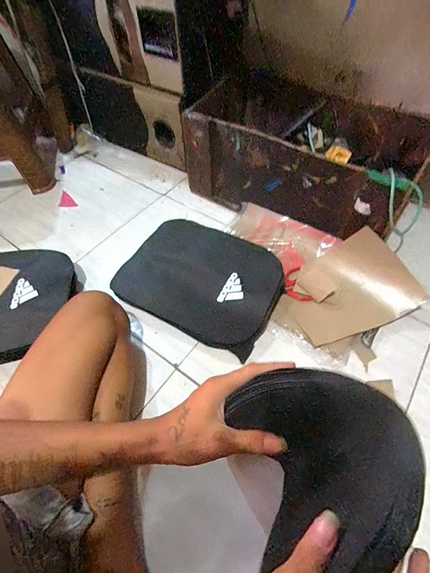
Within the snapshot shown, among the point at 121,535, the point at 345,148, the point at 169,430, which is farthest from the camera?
the point at 345,148

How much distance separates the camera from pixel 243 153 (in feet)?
2.538

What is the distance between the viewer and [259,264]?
69.9cm

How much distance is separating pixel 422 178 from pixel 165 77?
0.763 meters

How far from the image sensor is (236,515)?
19.63 inches

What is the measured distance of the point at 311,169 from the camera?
681mm

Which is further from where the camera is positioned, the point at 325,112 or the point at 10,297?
the point at 325,112

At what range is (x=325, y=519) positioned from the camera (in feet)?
0.727

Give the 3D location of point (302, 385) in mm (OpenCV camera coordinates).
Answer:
(75, 84, 252)

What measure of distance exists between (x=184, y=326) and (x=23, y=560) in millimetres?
419

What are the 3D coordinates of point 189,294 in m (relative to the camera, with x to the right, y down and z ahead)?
(-0.060, 0.019, 0.687)

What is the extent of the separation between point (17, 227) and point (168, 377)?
0.696 metres

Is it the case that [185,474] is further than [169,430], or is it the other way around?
[185,474]

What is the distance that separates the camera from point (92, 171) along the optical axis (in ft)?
3.379

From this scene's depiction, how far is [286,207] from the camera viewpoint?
799 millimetres

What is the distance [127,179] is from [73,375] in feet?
2.413

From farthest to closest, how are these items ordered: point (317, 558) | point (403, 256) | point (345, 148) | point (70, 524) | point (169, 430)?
point (345, 148), point (403, 256), point (70, 524), point (169, 430), point (317, 558)

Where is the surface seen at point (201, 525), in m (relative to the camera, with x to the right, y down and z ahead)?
(-0.023, 0.394, 0.491)

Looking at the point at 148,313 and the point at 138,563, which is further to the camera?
the point at 148,313

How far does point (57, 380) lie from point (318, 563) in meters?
0.421

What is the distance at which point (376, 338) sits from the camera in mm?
637

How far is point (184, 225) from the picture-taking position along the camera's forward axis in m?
0.790

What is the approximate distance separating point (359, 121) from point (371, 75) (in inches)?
4.11
